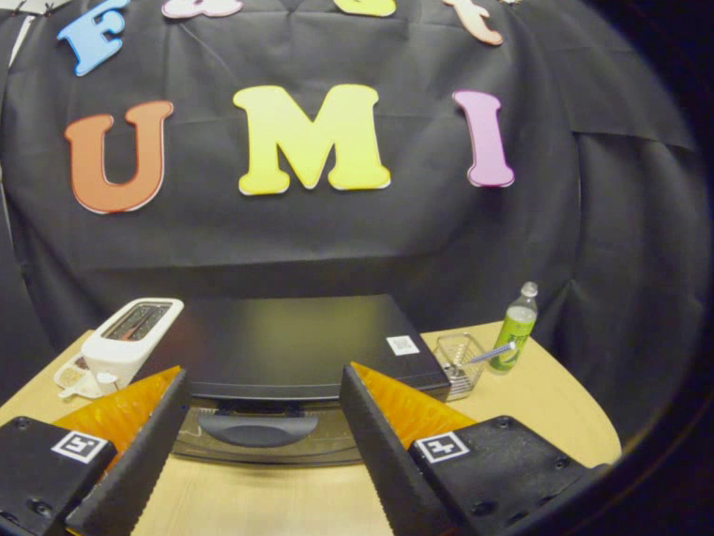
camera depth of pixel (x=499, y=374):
50.0 centimeters.
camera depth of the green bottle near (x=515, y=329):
46.1 centimeters.
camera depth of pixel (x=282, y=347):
31.1 centimeters.
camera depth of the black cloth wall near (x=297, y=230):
64.4 centimeters.
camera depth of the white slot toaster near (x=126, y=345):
30.2 centimeters.
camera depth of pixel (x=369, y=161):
65.2 centimeters.
